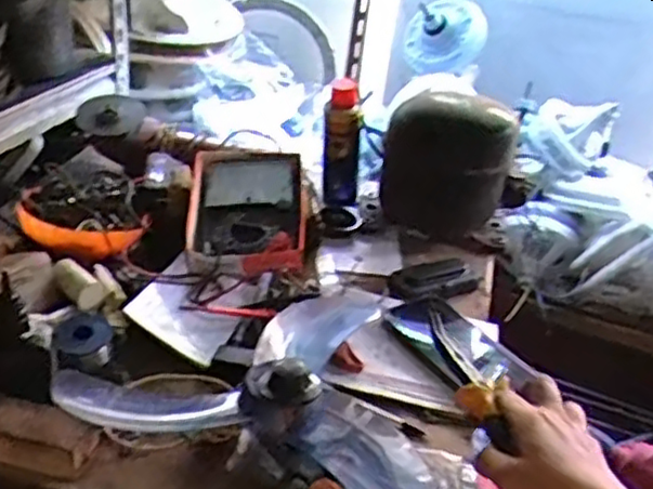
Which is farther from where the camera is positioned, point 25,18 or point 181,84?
point 181,84

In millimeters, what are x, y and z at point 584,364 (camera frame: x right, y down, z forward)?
(371, 173, 1110)

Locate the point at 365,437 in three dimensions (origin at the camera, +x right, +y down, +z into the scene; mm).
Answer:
(33, 163, 639)

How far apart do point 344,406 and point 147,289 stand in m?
0.246

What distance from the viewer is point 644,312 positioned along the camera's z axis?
1098 mm

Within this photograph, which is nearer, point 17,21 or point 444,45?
point 17,21

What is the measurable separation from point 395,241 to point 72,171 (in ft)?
1.558

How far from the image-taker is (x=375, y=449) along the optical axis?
63.5cm

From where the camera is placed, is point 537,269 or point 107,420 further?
point 537,269

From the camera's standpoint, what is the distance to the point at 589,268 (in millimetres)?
1103

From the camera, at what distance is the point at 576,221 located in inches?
44.78

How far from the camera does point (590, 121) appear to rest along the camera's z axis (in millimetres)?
1132

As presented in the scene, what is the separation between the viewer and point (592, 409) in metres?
1.048

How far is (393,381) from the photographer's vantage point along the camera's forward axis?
0.726 metres

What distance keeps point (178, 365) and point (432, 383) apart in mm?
242

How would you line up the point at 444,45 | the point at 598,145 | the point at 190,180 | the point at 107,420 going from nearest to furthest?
the point at 107,420, the point at 190,180, the point at 598,145, the point at 444,45

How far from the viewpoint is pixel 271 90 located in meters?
1.317

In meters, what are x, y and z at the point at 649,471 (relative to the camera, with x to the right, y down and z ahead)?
(0.380, 0.267, 0.910)

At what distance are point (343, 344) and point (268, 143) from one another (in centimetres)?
39.8

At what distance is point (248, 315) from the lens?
2.487 feet

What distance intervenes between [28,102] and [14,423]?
1.790ft

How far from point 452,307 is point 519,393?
267 millimetres

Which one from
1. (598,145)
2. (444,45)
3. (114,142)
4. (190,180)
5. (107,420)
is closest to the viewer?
(107,420)
